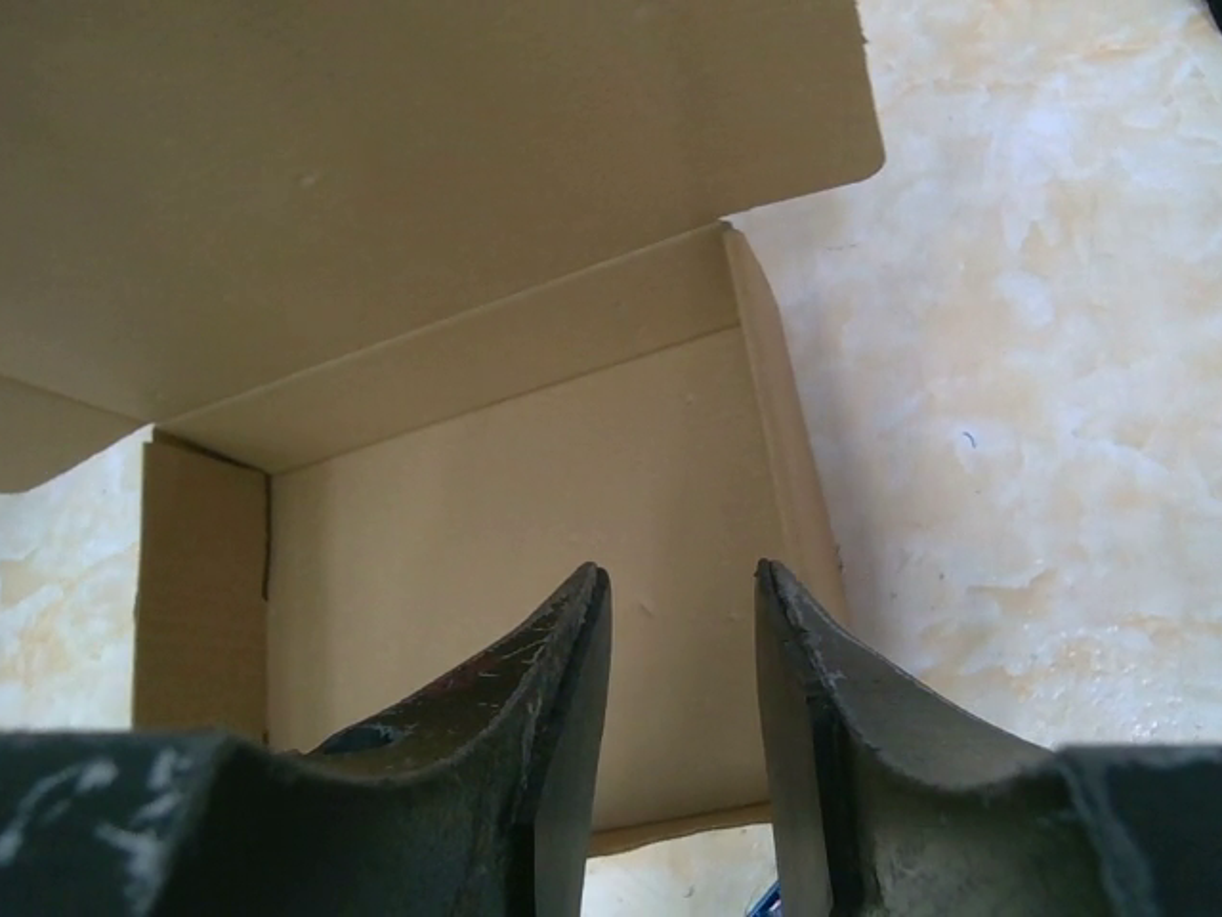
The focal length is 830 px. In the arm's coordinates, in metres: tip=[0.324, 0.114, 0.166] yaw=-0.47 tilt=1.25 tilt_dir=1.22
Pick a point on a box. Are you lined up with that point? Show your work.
Box: at (314, 230)
Spot straight below the gripper: (832, 672)
Offset right in the image ≈ -0.116 m
Offset up in the image ≈ 0.109 m
Image right, in the arm's axes = (cos(yaw), sin(yaw)) = (cos(-0.47), sin(-0.47)) = (0.892, -0.453)
Image up, in the arm's axes = (-sin(yaw), cos(yaw)) = (0.453, 0.892)
Move = offset right * image right + offset up * image up = -0.116 * (0.892, -0.453) + 0.109 * (0.453, 0.892) = (-0.054, 0.150) m
Goal = tip + move = (0.324, 0.114) + (-0.054, 0.150) = (0.270, 0.264) m
Length of the move = sqrt((-0.054)^2 + 0.150^2) = 0.159 m
Lined up (within 0.02 m)? 0.159 >= 0.02, so no
